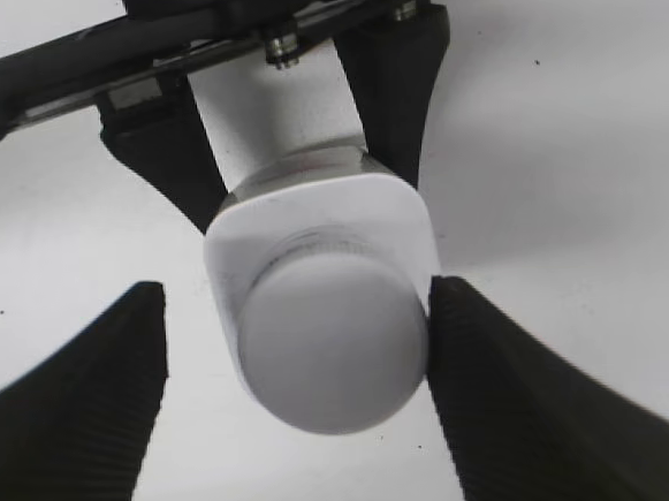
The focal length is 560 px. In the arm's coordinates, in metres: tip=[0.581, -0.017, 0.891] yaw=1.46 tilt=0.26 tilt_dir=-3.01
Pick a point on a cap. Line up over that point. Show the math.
Cap: at (329, 346)
Where the gripper would land: (297, 322)
Gap right in the image ≈ 0.006 m
Gap up in the image ≈ 0.000 m
Image right, in the arm's axes = (cos(yaw), sin(yaw)) = (cos(1.46), sin(1.46)) = (0.111, 0.994)
Image up, in the arm's axes = (-sin(yaw), cos(yaw)) = (-0.994, 0.111)
Move = gap right × image right + gap up × image up = 0.006 × (0.111, 0.994) + 0.000 × (-0.994, 0.111) = (0.001, 0.006) m
Target = tip + move = (0.581, -0.017) + (0.001, 0.006) = (0.582, -0.011) m
Distance to move = √(0.001² + 0.006²) = 0.006 m
Lined up to begin with (within 0.02 m)? 0.006 < 0.02, so yes
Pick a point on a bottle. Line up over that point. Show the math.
Bottle: at (318, 219)
Where the gripper would land: (297, 322)
Gap right in the image ≈ 0.004 m
Gap up in the image ≈ 0.019 m
Image right, in the arm's axes = (cos(yaw), sin(yaw)) = (cos(1.46), sin(1.46)) = (0.111, 0.994)
Image up, in the arm's axes = (-sin(yaw), cos(yaw)) = (-0.994, 0.111)
Move = gap right × image right + gap up × image up = 0.004 × (0.111, 0.994) + 0.019 × (-0.994, 0.111) = (-0.018, 0.006) m
Target = tip + move = (0.581, -0.017) + (-0.018, 0.006) = (0.563, -0.011) m
Distance to move = √((-0.018)² + 0.006²) = 0.019 m
Lined up to begin with (within 0.02 m)? 0.019 < 0.02, so yes
